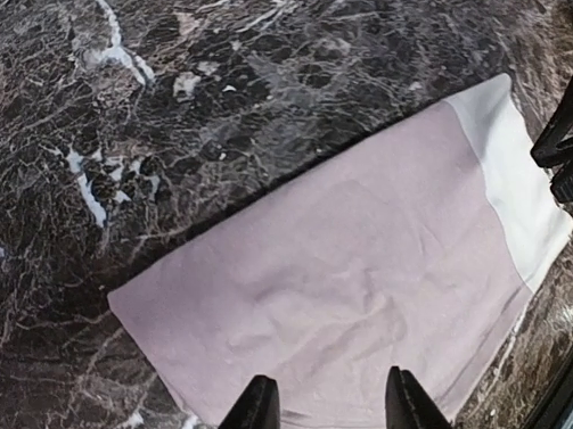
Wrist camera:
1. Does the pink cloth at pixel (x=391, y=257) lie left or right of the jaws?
Right
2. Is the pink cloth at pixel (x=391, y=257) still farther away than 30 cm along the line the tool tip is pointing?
No
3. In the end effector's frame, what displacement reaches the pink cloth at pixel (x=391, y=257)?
Right by 3.4 cm, down by 3.7 cm and forward by 11.4 cm
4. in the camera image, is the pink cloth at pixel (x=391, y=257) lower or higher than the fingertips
Higher
